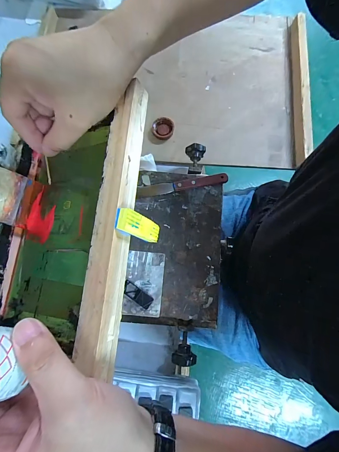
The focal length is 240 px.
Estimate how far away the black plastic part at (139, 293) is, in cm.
36.9
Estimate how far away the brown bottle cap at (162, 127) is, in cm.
50.3
